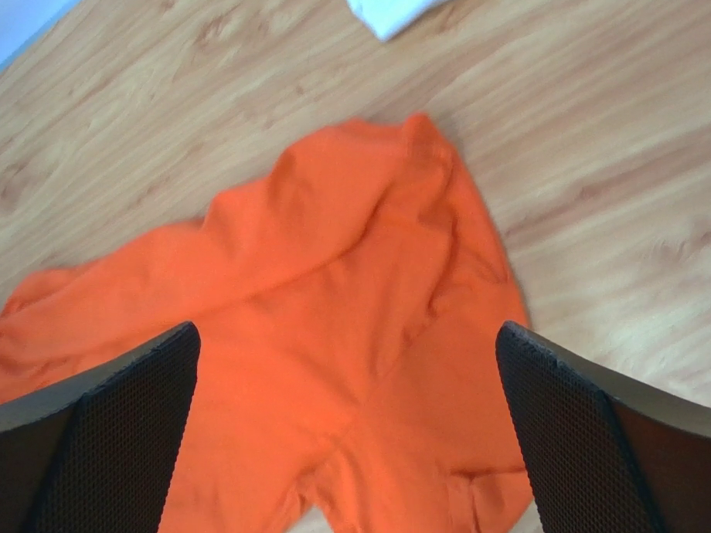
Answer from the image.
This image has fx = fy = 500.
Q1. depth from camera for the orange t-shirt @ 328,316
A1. That's 0.383 metres.

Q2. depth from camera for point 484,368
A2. That's 0.333 metres.

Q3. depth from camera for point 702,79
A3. That's 0.302 metres.

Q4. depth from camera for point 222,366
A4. That's 0.417 metres.

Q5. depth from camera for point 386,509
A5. That's 0.348 metres.

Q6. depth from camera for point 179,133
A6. That's 0.467 metres.

